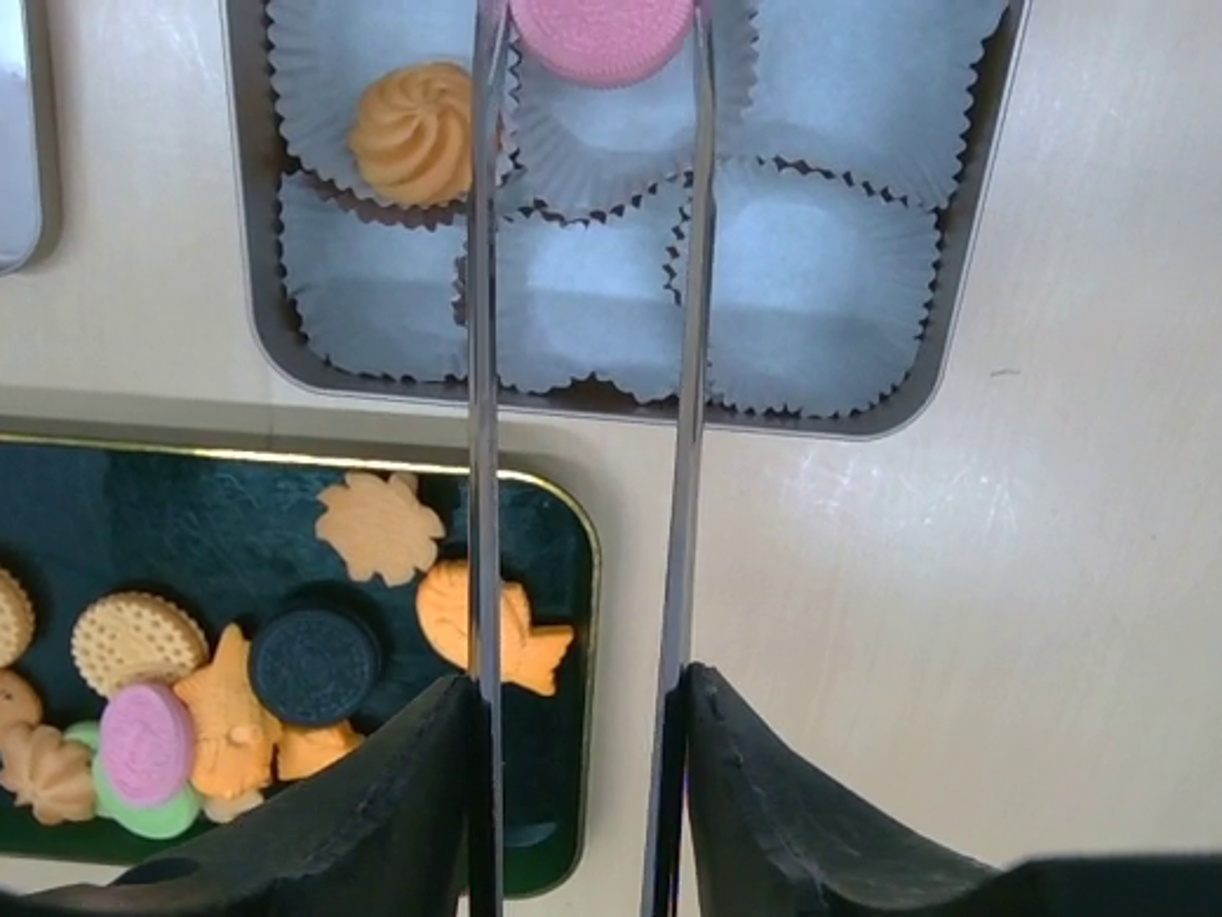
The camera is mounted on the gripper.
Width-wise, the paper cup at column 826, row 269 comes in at 60 millimeters.
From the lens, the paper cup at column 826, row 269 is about 257 millimeters away.
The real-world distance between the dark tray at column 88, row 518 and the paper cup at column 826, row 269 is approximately 262 millimeters.
